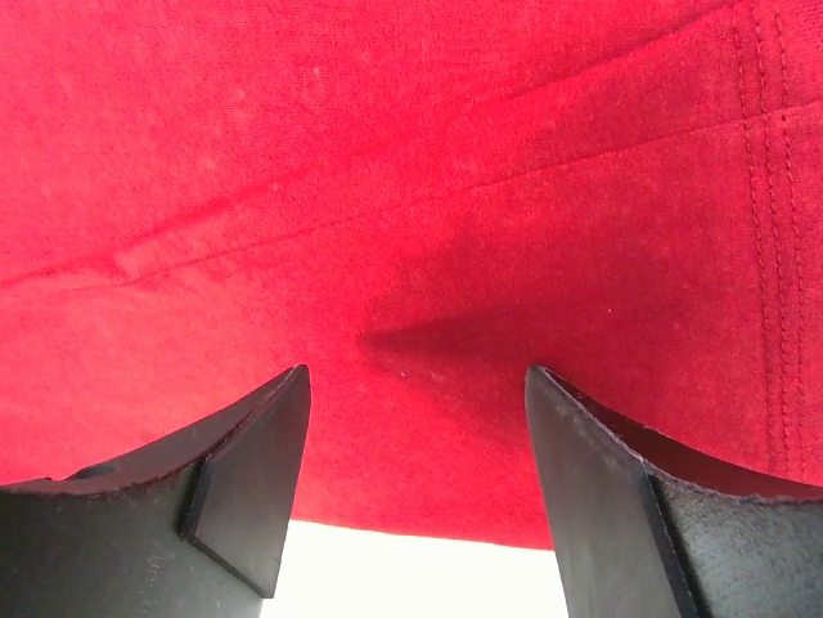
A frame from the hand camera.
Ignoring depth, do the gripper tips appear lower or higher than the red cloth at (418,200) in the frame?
lower
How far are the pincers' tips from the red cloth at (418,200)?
51 mm
